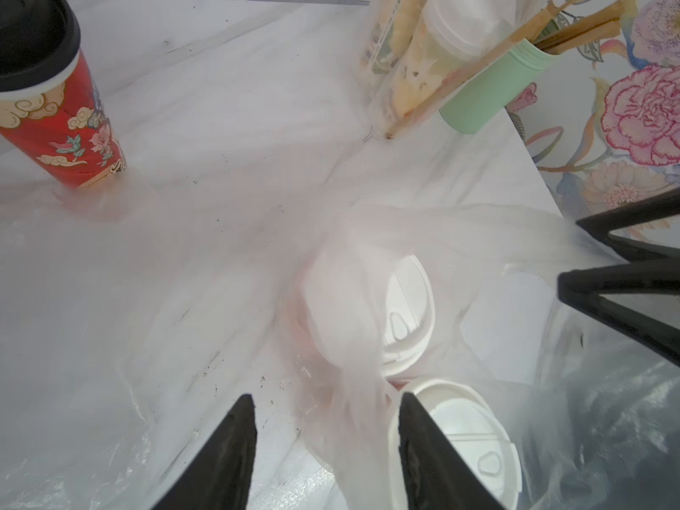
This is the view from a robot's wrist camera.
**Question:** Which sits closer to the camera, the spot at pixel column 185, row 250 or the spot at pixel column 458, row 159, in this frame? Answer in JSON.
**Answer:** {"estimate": "spot at pixel column 185, row 250"}

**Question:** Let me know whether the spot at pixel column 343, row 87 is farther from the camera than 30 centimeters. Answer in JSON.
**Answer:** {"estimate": true}

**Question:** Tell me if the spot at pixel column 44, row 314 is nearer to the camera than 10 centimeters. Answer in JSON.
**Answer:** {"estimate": false}

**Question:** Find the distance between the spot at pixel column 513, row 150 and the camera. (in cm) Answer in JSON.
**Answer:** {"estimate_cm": 56}

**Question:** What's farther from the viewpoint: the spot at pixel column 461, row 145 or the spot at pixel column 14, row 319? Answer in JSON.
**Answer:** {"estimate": "spot at pixel column 461, row 145"}

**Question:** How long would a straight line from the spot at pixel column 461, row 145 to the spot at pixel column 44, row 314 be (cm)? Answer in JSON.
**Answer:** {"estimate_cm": 60}

